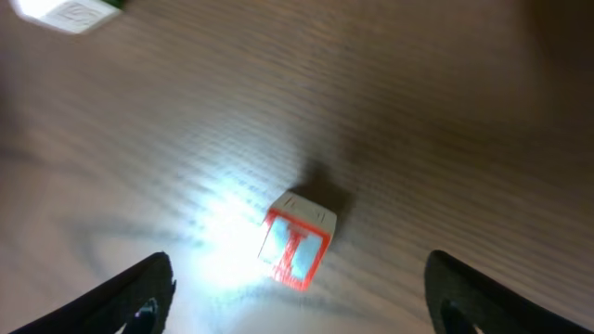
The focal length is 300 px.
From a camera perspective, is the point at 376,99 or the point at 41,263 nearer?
the point at 376,99

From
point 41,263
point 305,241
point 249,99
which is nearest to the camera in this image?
point 305,241

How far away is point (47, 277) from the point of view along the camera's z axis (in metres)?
0.198

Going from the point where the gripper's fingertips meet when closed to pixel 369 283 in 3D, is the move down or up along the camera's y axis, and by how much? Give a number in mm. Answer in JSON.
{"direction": "down", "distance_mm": 26}

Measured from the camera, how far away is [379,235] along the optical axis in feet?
0.494

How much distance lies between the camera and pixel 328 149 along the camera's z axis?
0.494 ft

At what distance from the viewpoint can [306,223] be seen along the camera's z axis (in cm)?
12.7

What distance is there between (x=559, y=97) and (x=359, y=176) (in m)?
0.091

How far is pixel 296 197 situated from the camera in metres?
0.152

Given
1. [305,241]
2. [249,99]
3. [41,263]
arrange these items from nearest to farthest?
[305,241] → [249,99] → [41,263]

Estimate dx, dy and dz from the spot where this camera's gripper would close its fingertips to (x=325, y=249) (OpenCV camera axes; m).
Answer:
(0.013, 0.000, 0.031)

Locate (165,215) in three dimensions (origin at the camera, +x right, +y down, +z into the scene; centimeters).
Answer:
(-7.4, 2.9, 17.4)

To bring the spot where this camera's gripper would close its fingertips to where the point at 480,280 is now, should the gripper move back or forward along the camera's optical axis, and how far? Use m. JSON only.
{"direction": "back", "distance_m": 0.025}

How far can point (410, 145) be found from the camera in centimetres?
14.3

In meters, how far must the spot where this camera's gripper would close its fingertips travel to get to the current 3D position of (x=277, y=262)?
0.036

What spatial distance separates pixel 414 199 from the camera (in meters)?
0.145

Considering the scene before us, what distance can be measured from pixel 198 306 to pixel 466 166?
0.164 m

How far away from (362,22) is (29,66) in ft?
0.641

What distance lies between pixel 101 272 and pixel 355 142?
0.176 metres

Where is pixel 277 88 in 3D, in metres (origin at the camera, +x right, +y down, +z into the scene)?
(-0.008, -0.039, 0.152)

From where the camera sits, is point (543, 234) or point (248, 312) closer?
point (543, 234)

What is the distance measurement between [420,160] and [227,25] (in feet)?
0.384

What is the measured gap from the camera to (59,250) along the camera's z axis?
7.58 inches

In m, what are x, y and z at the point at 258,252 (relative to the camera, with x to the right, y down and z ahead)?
(-0.016, 0.038, 0.131)

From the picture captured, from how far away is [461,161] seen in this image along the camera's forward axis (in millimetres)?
139

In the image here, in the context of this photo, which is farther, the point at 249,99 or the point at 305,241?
the point at 249,99
